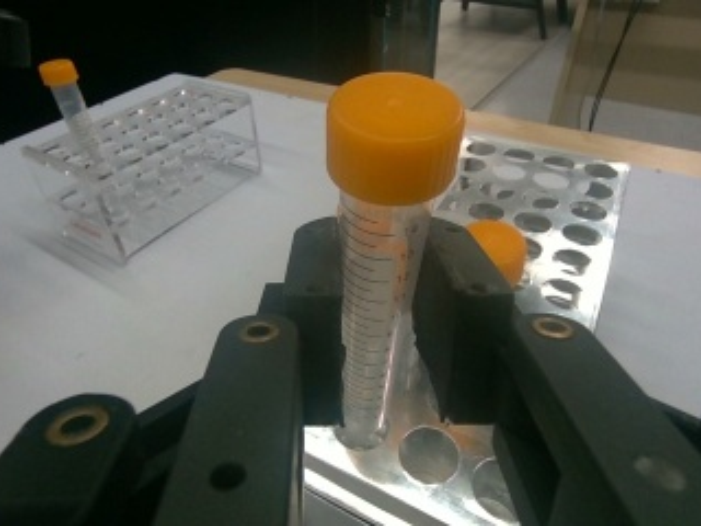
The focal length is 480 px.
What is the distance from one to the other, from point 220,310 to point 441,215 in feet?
0.498

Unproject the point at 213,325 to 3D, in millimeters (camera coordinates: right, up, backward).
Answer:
(-85, -39, -294)

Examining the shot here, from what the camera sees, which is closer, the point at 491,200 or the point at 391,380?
the point at 391,380

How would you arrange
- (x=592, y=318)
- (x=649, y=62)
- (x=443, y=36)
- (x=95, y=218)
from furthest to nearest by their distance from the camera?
(x=443, y=36)
(x=649, y=62)
(x=95, y=218)
(x=592, y=318)

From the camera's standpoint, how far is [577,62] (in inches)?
56.79

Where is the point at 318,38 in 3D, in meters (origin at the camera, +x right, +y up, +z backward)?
(-0.102, 0.716, -1.513)

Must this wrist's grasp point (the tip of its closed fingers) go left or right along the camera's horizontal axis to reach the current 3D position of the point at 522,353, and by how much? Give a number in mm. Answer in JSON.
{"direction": "right", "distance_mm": 18}

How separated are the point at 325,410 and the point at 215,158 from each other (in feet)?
1.181

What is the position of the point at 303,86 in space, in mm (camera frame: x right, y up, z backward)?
(-66, 247, -665)

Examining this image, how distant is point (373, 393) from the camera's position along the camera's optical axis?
0.375 ft

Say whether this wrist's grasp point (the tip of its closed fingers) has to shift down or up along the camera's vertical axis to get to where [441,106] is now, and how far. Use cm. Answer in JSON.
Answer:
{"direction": "up", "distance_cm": 2.8}

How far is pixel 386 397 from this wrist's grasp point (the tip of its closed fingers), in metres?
0.028

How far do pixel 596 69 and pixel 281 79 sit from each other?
3.719 ft

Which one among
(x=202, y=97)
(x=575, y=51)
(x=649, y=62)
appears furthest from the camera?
(x=575, y=51)

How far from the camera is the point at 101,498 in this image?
0.050m

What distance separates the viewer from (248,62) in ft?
4.386

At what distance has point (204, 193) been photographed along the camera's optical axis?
15.71 inches

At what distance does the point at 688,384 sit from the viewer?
9.94 inches

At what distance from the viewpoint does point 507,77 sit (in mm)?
2632

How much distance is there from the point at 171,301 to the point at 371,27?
4.940ft

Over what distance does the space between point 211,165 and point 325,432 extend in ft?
0.970

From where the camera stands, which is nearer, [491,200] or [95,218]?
[491,200]

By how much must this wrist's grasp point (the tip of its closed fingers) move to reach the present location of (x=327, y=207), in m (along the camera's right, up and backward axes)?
(-0.026, 0.052, -0.280)

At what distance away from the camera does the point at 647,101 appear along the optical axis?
1.370 metres

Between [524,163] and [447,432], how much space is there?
191 millimetres

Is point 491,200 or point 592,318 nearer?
point 592,318

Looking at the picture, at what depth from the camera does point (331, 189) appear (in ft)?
1.351
